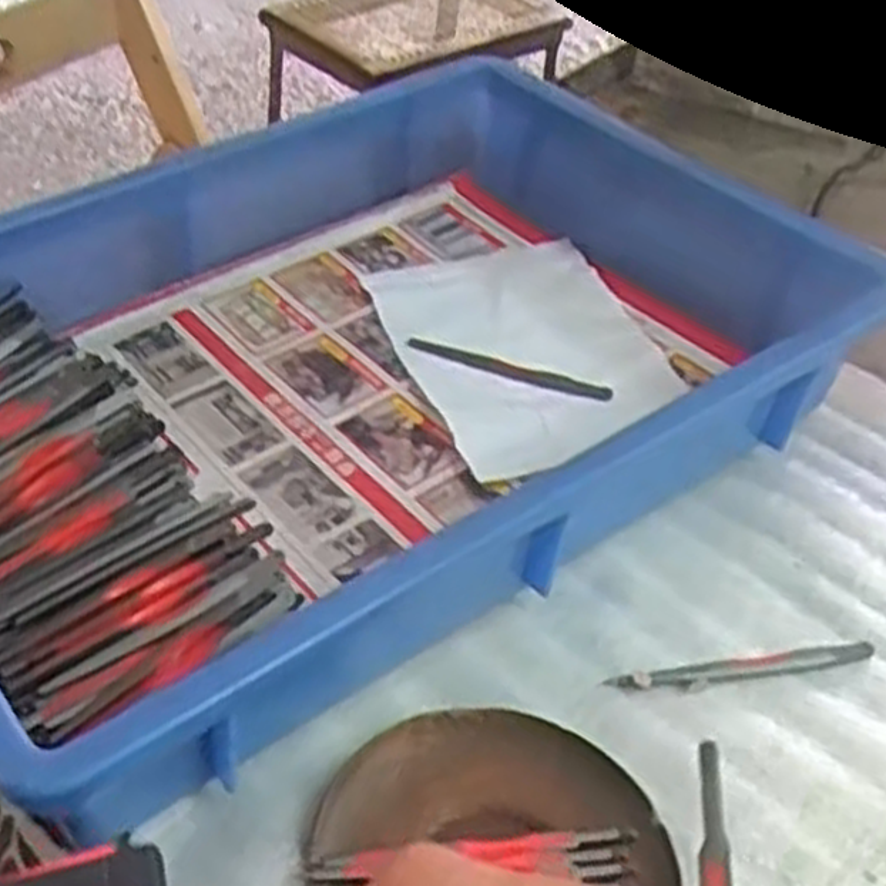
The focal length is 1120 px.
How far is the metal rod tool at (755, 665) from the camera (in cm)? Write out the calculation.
Opposite edges: (612, 687), (874, 646)
Physical size across the view ≈ 10.1 cm
Size in the image = sqrt((874 - 612)^2 + (687 - 646)^2) = 265 px
Depth = focal length * physical size / size in the image = 1120 * 10.1 / 265 = 42.7 cm
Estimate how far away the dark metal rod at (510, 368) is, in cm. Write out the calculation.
Opposite edges: (406, 344), (612, 397)
Physical size across the view ≈ 10.6 cm
Size in the image = sqrt((612 - 406)^2 + (397 - 344)^2) = 213 px
Depth = focal length * physical size / size in the image = 1120 * 10.6 / 213 = 55.7 cm
